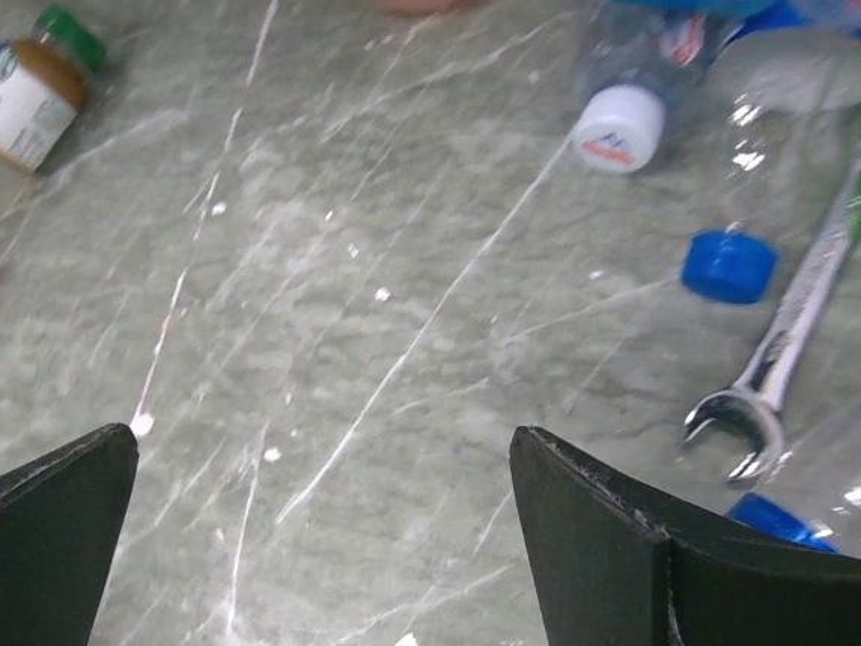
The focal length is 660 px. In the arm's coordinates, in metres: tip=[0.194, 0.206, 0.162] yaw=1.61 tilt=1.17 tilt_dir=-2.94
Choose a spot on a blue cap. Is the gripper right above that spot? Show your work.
Blue cap: pixel (727, 270)
Going straight down, the gripper lands at: (459, 487)
Offset right in the image ≈ 0.110 m
Offset up in the image ≈ 0.074 m
Image right, in the arm's axes = (cos(yaw), sin(yaw)) = (cos(1.61), sin(1.61)) = (-0.039, 0.999)
Image up, in the arm's axes = (-sin(yaw), cos(yaw)) = (-0.999, -0.039)
Move = offset right · image right + offset up · image up = 0.110 · (-0.039, 0.999) + 0.074 · (-0.999, -0.039) = (-0.078, 0.107) m
Target = tip + move = (0.194, 0.206) + (-0.078, 0.107) = (0.116, 0.313) m
Length of the move = √((-0.078)² + 0.107²) = 0.132 m
Lined up (within 0.02 m)? 0.132 ≥ 0.02, so no
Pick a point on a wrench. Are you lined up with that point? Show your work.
Wrench: pixel (745, 407)
Going straight down, the gripper lands at: (459, 487)
Offset right in the image ≈ 0.114 m
Offset up in the image ≈ 0.027 m
Image right, in the arm's axes = (cos(yaw), sin(yaw)) = (cos(1.61), sin(1.61)) = (-0.039, 0.999)
Image up, in the arm's axes = (-sin(yaw), cos(yaw)) = (-0.999, -0.039)
Move = offset right · image right + offset up · image up = 0.114 · (-0.039, 0.999) + 0.027 · (-0.999, -0.039) = (-0.031, 0.113) m
Target = tip + move = (0.194, 0.206) + (-0.031, 0.113) = (0.163, 0.319) m
Length of the move = √((-0.031)² + 0.113²) = 0.117 m
Lined up (within 0.02 m)? 0.117 ≥ 0.02, so no
